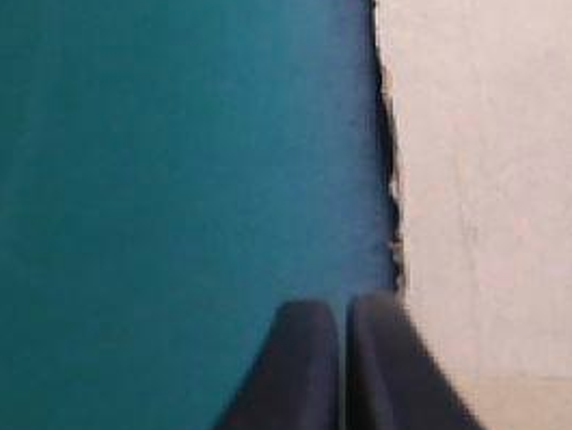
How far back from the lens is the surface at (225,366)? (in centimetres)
32.1
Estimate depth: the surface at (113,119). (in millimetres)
367
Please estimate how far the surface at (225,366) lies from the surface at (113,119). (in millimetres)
99
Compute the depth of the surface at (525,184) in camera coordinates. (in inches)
13.4
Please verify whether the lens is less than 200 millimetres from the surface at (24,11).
No.
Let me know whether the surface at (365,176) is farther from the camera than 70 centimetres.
No.
